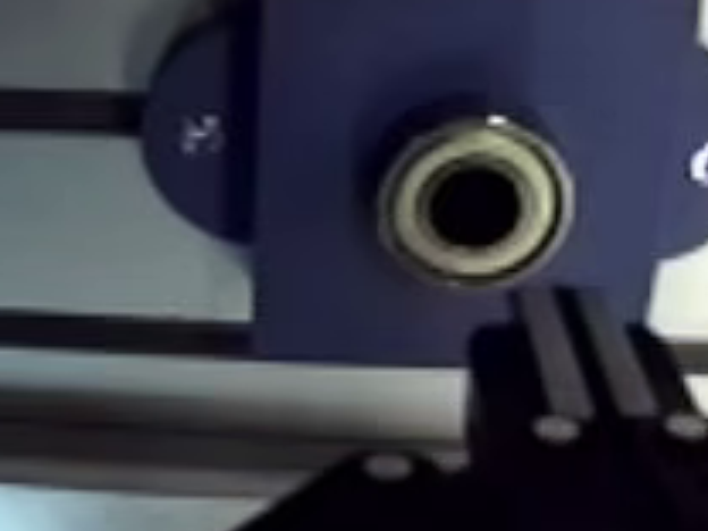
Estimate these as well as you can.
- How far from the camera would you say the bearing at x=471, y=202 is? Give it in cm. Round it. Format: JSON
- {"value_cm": 23}
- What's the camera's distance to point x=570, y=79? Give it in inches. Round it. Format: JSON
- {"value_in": 9}
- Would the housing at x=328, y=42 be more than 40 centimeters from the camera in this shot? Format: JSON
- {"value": false}
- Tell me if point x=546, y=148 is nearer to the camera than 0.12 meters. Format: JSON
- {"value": false}
